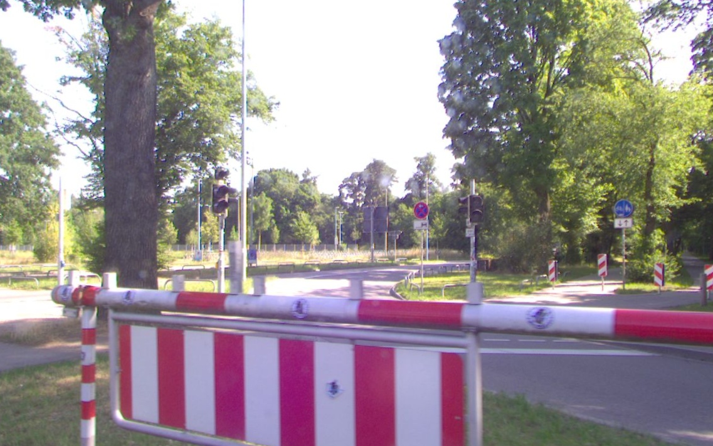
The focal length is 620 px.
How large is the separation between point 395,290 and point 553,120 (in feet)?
47.1

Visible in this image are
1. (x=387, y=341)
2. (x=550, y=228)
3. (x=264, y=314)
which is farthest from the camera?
(x=550, y=228)

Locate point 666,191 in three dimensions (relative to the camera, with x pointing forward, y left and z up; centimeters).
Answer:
(2623, -1294, 128)

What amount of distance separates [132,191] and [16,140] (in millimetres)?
44343

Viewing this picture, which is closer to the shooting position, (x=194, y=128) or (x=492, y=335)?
(x=492, y=335)

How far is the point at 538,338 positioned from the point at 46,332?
877cm

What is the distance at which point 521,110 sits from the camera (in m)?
40.4

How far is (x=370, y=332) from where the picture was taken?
468 inches

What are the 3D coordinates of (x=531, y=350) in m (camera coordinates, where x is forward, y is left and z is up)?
(10.24, -2.88, -2.02)

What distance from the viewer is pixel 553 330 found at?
13.2m

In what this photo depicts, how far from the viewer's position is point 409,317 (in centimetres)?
1524

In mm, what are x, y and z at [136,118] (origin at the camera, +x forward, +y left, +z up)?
(10177, 3674, 1672)

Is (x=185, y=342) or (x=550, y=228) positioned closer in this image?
(x=185, y=342)

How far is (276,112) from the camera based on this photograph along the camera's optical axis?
32424 millimetres

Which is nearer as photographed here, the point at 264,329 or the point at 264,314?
the point at 264,329

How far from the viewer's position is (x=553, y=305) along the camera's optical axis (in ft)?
59.9

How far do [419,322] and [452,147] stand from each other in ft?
85.5

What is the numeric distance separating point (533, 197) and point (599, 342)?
1195 inches

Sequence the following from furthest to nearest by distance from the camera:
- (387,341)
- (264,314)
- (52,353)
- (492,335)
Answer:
(264,314) → (492,335) → (387,341) → (52,353)

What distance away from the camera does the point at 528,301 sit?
19712 mm

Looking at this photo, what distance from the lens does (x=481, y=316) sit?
52.3 feet

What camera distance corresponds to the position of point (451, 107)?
35.9 m

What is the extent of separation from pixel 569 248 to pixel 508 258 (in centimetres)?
1845
